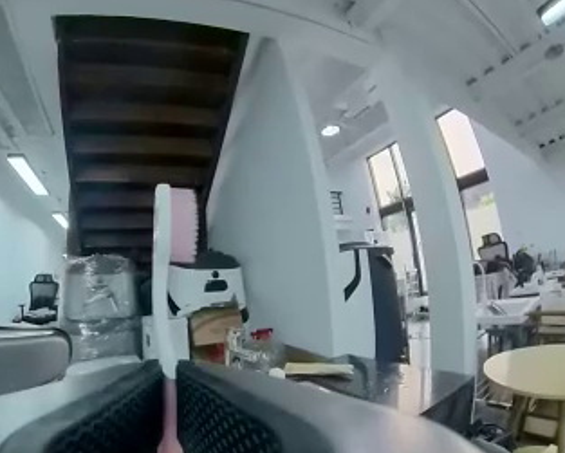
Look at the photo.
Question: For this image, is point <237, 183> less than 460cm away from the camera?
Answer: Yes.

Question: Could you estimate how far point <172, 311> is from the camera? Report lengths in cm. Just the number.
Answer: 169

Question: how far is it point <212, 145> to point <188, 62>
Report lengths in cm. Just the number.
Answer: 73

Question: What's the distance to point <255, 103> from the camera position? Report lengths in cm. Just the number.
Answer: 198

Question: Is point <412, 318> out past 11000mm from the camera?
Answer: No.

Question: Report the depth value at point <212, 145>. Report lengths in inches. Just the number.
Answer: 90

